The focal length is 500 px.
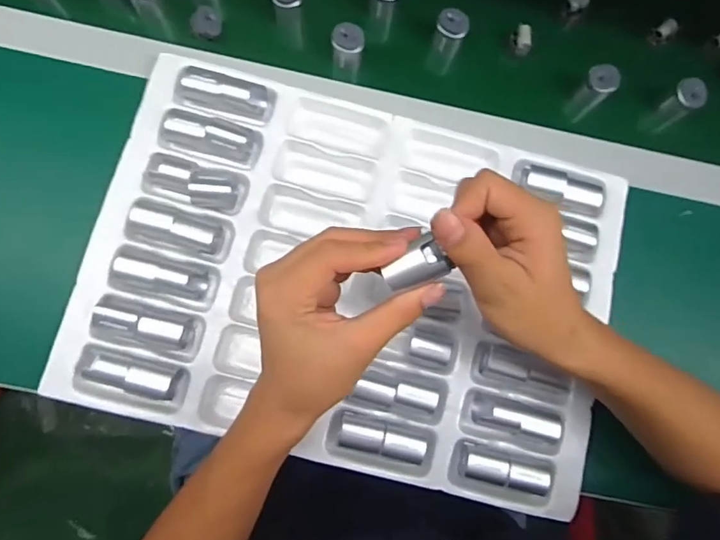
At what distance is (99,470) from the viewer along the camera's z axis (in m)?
1.100

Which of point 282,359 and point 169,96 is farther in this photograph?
point 169,96

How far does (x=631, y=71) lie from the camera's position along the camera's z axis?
577 mm

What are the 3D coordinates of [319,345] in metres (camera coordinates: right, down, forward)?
(-0.023, 0.044, 0.293)

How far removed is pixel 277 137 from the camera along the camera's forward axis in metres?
0.463

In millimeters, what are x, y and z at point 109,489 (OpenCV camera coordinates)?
(-539, 472, 1096)

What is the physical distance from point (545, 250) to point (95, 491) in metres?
1.150

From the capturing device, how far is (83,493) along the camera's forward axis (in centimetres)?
108.1

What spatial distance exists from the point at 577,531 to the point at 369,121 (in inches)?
15.78

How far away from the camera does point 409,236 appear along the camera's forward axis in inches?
11.59

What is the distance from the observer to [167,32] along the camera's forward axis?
1.739 ft

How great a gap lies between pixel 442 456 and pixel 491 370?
0.084 m

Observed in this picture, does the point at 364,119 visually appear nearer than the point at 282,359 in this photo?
No

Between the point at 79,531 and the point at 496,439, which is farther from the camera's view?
the point at 79,531

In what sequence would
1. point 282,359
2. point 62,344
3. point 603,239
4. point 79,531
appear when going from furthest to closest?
point 79,531 > point 603,239 > point 62,344 > point 282,359

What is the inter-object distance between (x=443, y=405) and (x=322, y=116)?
0.932 feet

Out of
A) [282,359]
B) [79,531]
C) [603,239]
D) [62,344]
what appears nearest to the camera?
[282,359]

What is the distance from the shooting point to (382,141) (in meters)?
0.468

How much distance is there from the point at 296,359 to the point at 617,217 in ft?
1.122

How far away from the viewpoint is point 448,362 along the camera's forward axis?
43.2 cm

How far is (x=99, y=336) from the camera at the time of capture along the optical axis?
428 millimetres

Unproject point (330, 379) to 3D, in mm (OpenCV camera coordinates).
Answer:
(-18, 66, 304)

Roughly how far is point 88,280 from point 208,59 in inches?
9.16
